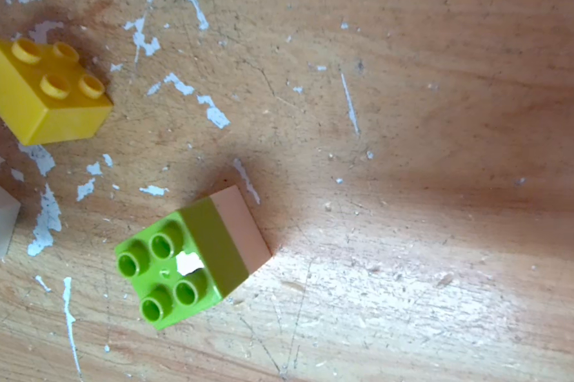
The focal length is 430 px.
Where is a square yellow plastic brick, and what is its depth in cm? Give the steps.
Position in the image: (41, 91)
Edges: (2, 119), (78, 58)
Apparent span = √((78 − 2)² + (119 − 58)²) = 97 px
True span ≈ 3.6 cm
Distance from the camera = focal length × true span / apparent span = 430 × 3.6 / 97 = 16.0 cm
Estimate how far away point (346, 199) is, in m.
0.17
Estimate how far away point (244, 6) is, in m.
0.16
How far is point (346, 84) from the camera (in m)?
0.15
